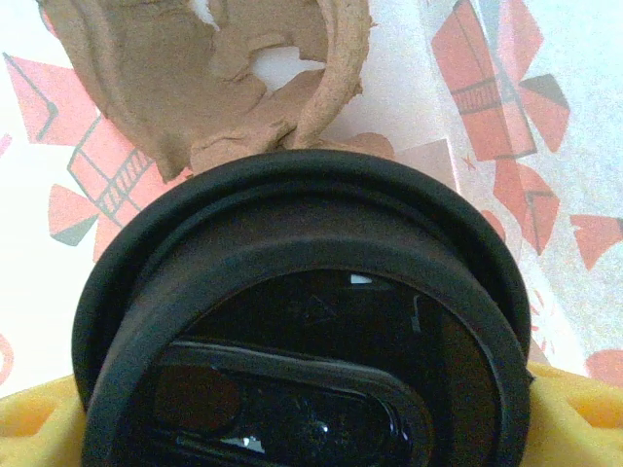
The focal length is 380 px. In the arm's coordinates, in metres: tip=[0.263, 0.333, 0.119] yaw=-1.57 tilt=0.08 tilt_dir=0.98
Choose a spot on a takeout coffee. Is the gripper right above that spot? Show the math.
Takeout coffee: pixel (301, 321)
Spot straight below the gripper: (313, 378)
Error right in the picture ≈ -0.001 m
Error up in the picture ≈ 0.029 m
Picture right, in the arm's axes = (cos(yaw), sin(yaw)) = (cos(-1.57), sin(-1.57)) = (0.001, -1.000)
Picture up, in the arm's axes = (-sin(yaw), cos(yaw)) = (1.000, 0.001)
Move = error right * picture right + error up * picture up = -0.001 * (0.001, -1.000) + 0.029 * (1.000, 0.001) = (0.029, 0.001) m
New position = tip + move = (0.263, 0.333) + (0.029, 0.001) = (0.292, 0.334) m
Distance to move = sqrt(0.029^2 + 0.001^2) = 0.029 m
Lined up (within 0.02 m)? 0.029 >= 0.02, so no
